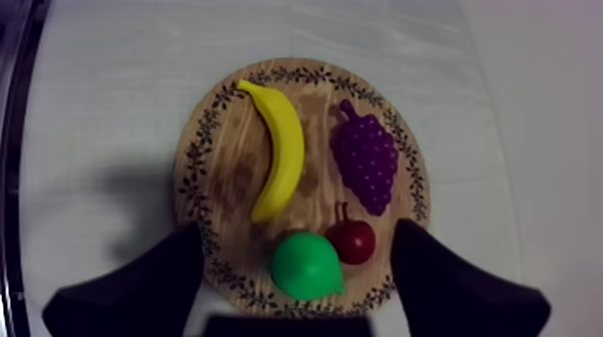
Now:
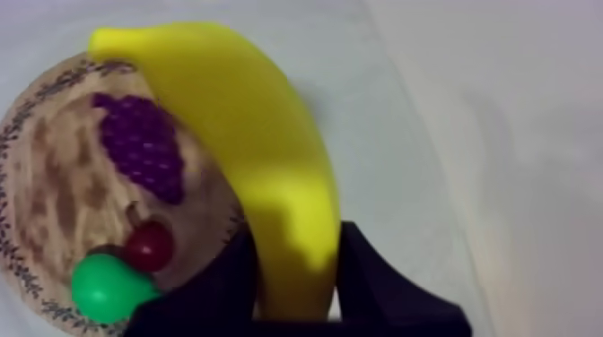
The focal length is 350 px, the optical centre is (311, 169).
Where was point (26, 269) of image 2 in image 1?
[208, 222]
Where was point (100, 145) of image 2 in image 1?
[324, 143]
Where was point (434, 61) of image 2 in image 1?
[537, 171]
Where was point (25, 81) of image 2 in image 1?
[261, 54]
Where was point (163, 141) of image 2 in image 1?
[396, 160]
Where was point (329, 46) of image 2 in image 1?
[477, 139]
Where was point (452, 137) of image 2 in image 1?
[535, 229]
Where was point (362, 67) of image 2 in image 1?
[491, 162]
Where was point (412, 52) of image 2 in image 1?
[522, 161]
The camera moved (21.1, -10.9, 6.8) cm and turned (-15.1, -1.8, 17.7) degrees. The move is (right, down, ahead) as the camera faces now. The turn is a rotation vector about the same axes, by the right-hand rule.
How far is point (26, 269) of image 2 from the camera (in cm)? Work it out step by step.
In image 1: (208, 222)
Lens distortion: too large to triangulate
Depth: about 25.8 cm
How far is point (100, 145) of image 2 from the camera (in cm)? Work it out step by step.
In image 1: (324, 143)
Lens distortion: too large to triangulate
Depth: about 30.5 cm
